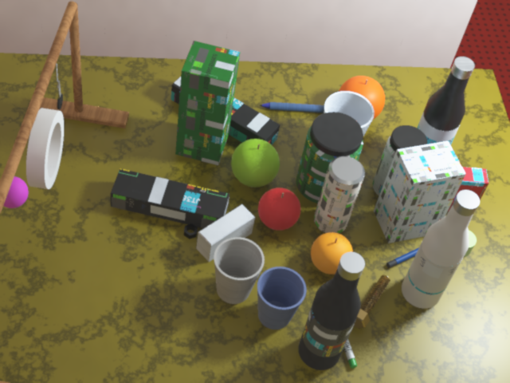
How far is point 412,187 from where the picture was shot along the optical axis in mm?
1268

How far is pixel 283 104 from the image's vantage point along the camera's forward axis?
1513mm

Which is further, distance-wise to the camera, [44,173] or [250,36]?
[250,36]

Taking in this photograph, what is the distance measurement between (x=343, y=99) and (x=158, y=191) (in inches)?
13.27

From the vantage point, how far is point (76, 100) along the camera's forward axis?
142.8 cm

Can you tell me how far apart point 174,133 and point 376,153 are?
338mm

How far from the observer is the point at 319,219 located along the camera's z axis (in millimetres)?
1360

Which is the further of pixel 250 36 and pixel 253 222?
pixel 250 36

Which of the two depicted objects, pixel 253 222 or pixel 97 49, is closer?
pixel 253 222

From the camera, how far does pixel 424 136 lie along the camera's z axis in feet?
4.44

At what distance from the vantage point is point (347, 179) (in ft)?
4.18

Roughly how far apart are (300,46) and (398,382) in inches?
32.13

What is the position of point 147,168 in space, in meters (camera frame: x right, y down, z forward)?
(-0.170, -0.036, 1.414)

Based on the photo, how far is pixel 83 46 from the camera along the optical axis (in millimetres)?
1780

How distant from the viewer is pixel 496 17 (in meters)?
2.88

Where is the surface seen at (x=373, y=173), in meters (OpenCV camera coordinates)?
(0.194, -0.029, 1.462)

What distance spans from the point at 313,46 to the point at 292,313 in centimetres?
75.6
